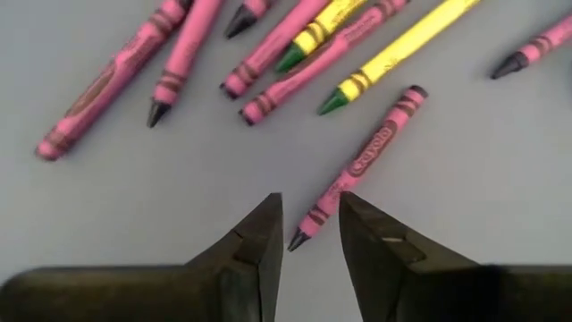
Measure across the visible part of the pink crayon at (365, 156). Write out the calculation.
Physical size ≈ 9.2 cm
Opposite edges: (290, 250), (421, 87)
Size in the image = √((421 − 290)² + (250 − 87)²) = 209 px
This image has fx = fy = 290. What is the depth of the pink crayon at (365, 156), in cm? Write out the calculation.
Distance = focal length × physical size / size in the image = 290 × 9.2 / 209 = 12.8 cm
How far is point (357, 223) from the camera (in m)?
0.087
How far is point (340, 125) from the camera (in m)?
0.127
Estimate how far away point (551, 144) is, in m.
0.138
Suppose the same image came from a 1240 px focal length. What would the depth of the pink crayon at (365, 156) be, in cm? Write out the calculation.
Distance = focal length × physical size / size in the image = 1240 × 9.2 / 209 = 54.6 cm
